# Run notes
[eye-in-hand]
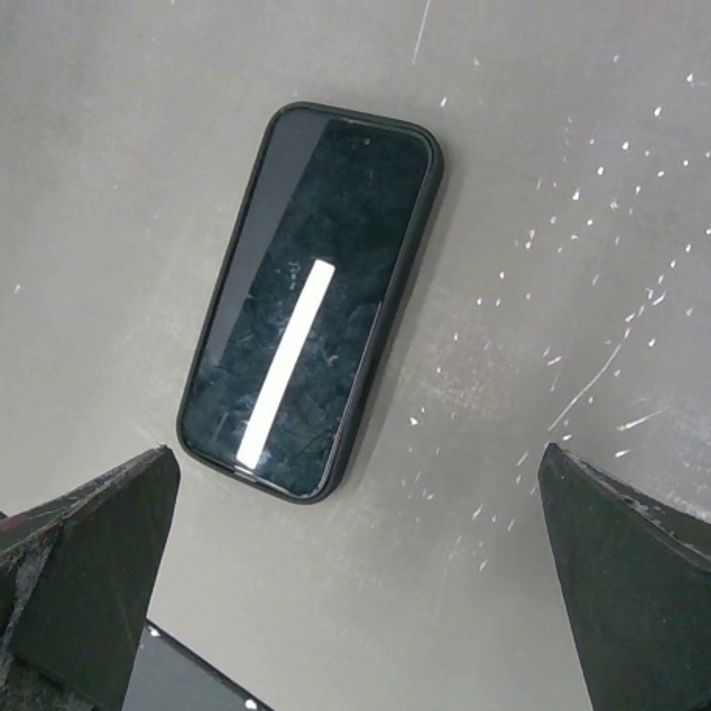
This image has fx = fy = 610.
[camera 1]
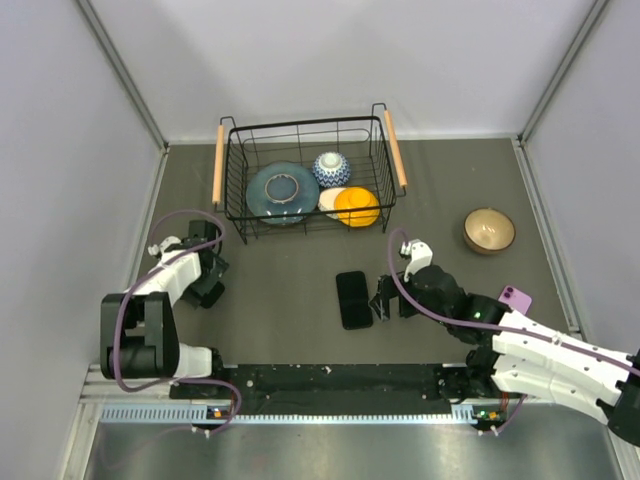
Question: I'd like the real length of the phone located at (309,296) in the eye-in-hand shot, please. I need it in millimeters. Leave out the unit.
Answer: 152

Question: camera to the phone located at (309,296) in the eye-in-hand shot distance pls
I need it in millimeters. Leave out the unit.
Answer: 238

